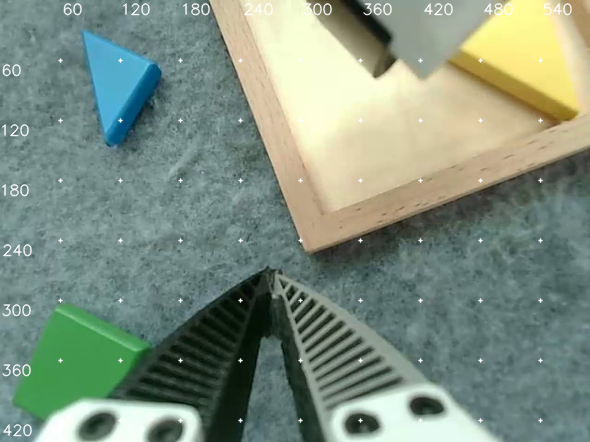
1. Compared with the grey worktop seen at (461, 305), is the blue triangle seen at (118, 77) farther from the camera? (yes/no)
Yes.
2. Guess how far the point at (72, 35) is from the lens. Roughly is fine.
About 7 inches.
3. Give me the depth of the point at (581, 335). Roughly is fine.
About 5 inches.
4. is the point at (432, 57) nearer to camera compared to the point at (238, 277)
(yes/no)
Yes.
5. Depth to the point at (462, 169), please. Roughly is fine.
About 5 inches.
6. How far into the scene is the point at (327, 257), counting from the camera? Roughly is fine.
About 5 inches.
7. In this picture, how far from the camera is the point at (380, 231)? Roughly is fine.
About 5 inches.
